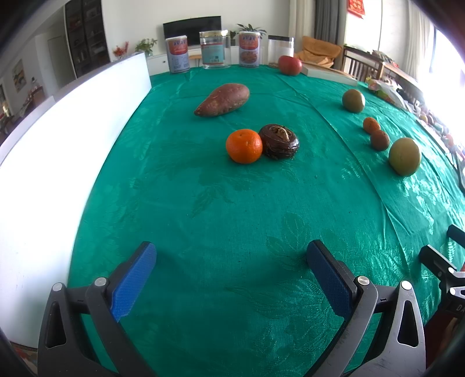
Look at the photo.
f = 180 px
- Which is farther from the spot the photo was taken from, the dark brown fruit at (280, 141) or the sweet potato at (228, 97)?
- the sweet potato
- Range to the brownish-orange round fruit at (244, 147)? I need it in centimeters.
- approximately 15.2 centimeters
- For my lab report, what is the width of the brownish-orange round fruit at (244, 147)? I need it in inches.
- approximately 1.3 inches
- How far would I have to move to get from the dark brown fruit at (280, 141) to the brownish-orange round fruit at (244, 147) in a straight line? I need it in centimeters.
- approximately 3.5 centimeters
